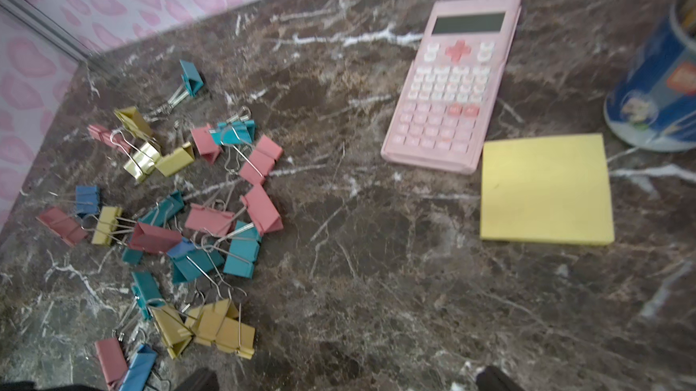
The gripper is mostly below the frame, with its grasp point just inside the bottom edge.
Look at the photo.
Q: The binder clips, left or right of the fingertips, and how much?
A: Estimate: 0.147 m left.
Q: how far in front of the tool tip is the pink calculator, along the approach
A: It's 0.200 m.
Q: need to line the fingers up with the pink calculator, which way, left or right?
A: The answer is right.
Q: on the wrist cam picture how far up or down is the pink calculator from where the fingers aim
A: Just 0.089 m up.
